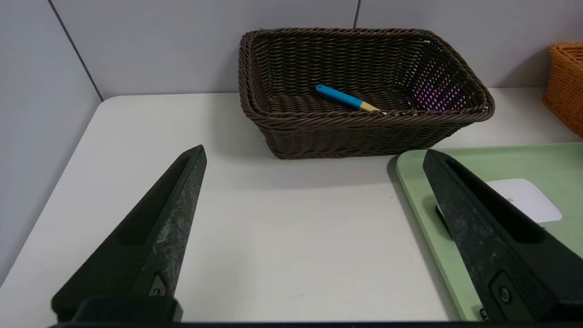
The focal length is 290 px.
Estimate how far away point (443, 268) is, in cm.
29.1
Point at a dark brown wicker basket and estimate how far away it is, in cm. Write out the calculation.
Position in the image: (365, 132)
Edges: (239, 95), (487, 88)
Size in the image = √((487 - 239)² + (95 - 88)²) = 248 px
Real size ≈ 29.6 cm
Distance from the camera = focal length · real size / size in the image = 290 · 29.6 / 248 = 34.6 cm
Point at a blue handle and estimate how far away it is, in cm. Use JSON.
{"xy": [348, 98], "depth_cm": 44.8}
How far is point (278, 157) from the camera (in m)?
0.396
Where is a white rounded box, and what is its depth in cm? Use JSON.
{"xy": [529, 197], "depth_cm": 33.0}
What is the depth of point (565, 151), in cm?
43.0
